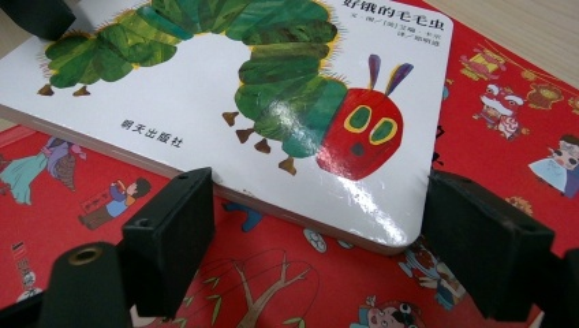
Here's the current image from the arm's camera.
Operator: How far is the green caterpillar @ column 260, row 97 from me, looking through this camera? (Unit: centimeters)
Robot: 10.5 centimeters.
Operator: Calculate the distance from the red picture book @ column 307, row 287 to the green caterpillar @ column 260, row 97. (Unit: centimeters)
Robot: 6.5 centimeters.
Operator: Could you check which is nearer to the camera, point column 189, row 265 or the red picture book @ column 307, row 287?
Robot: Point column 189, row 265.
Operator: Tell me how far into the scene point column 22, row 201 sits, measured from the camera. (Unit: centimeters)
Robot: 10.9 centimeters.
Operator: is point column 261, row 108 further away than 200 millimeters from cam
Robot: No.
